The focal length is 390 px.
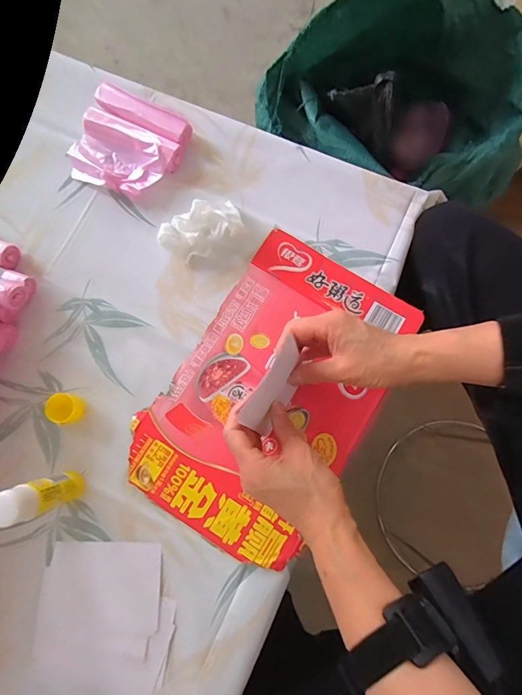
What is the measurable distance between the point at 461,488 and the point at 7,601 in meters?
0.805

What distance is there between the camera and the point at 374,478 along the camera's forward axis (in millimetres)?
854

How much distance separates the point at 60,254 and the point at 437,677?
0.500 m

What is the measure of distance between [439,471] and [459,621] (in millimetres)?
619

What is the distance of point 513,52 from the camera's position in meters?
0.477

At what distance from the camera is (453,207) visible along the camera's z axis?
0.429 m

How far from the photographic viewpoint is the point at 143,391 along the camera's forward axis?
1.388ft

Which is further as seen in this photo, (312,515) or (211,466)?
(211,466)

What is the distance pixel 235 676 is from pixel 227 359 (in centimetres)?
30.8

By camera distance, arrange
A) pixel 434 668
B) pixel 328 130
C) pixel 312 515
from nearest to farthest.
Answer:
pixel 434 668 → pixel 312 515 → pixel 328 130

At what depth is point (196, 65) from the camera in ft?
3.289

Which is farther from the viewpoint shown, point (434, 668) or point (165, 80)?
point (165, 80)

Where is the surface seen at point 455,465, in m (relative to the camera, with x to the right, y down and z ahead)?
(0.417, 0.253, 0.831)

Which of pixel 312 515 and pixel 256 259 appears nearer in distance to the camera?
pixel 312 515

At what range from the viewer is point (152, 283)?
440 mm

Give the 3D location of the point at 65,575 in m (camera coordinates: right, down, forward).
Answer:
(-0.194, 0.226, 0.385)

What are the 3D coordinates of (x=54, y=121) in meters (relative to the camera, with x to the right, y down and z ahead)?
(-0.251, -0.274, 0.472)

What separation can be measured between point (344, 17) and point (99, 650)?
75.4 centimetres

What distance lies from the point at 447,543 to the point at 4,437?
0.816 m

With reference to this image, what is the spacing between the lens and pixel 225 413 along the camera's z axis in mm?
413

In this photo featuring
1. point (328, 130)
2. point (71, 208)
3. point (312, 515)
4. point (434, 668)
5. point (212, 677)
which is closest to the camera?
point (434, 668)

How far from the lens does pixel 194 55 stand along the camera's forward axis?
39.75 inches

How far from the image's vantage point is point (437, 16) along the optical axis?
1.495 ft
